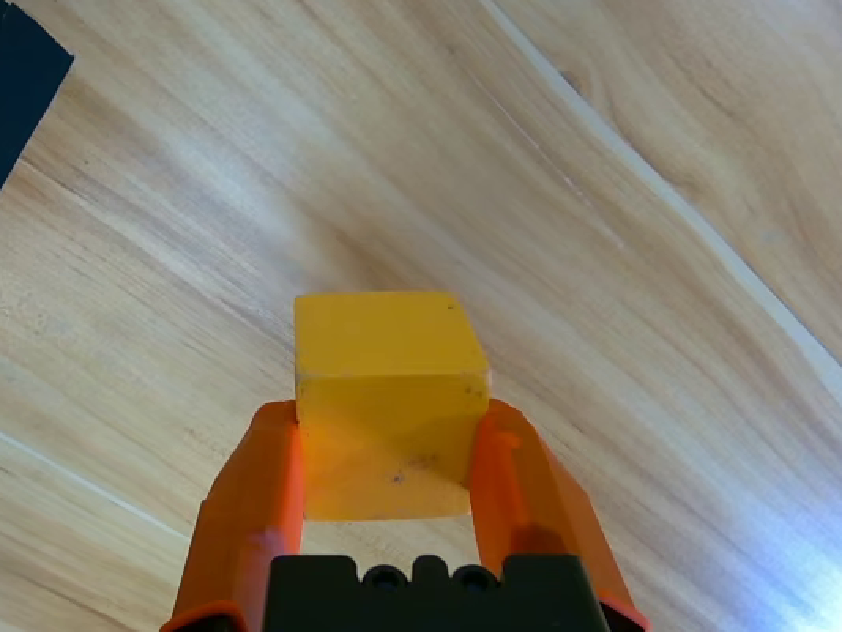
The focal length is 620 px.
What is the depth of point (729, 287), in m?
0.22
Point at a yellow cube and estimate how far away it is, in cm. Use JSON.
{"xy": [393, 366], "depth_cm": 12.8}
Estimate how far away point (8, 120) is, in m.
0.18
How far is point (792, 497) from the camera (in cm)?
26.4
